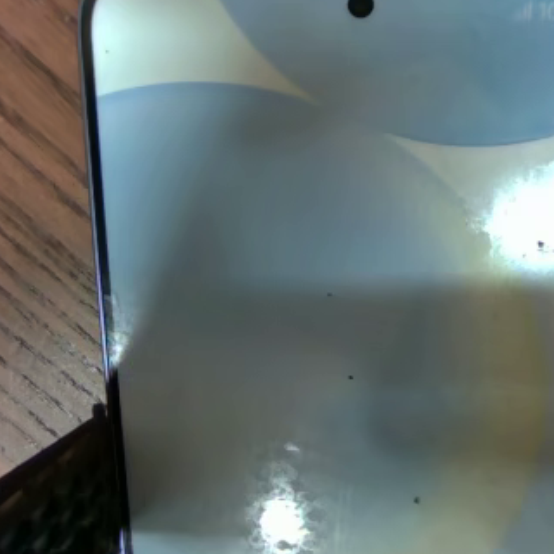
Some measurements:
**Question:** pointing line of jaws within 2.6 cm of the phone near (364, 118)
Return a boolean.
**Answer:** False

